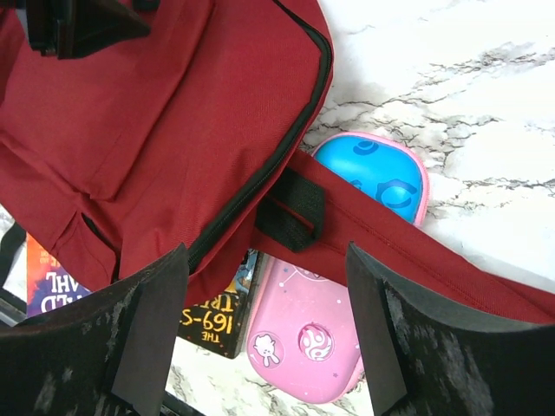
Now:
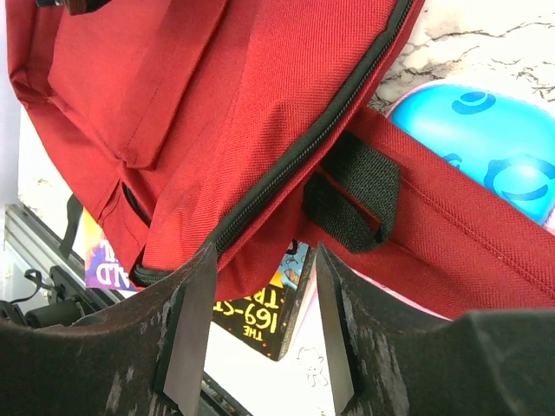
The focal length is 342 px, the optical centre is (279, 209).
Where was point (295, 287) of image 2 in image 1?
[247, 291]
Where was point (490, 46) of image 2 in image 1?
[373, 111]
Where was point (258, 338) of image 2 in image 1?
[216, 340]
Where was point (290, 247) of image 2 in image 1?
[243, 257]
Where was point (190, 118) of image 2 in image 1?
[151, 156]
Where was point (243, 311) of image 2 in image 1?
[201, 319]
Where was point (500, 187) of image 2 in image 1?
[385, 200]
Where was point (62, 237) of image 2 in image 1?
out of view
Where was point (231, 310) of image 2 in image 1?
[190, 320]
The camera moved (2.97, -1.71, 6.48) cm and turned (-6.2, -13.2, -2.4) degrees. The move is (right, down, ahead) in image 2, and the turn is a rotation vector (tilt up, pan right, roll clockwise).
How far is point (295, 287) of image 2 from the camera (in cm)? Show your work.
Same point in image 1: (247, 291)
Lens distortion: small
With the camera's turn undone = (247, 291) rotated by (6.2, 13.2, 2.4) degrees = (323, 253)
Disparity in y = 253 - 287 = -34 px
Pixels from centre = 253 - 209 = 44 px
Depth = (focal length * move down - pixels from centre * move ahead) / disparity = (342 * (-1.71) - 44 * 6.48) / (-34) = (-584.82 - 285.12) / (-34) = -869.94 / (-34) = 25.6 cm
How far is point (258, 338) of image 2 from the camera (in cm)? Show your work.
Same point in image 1: (216, 340)
Lens distortion: small
With the camera's turn undone = (216, 340) rotated by (6.2, 13.2, 2.4) degrees = (292, 296)
Disparity in y = 296 - 338 = -42 px
Pixels from centre = 296 - 209 = 87 px
Depth = (focal length * move down - pixels from centre * move ahead) / disparity = (342 * (-1.71) - 87 * 6.48) / (-42) = (-584.82 - 563.76) / (-42) = -1148.58 / (-42) = 27.3 cm
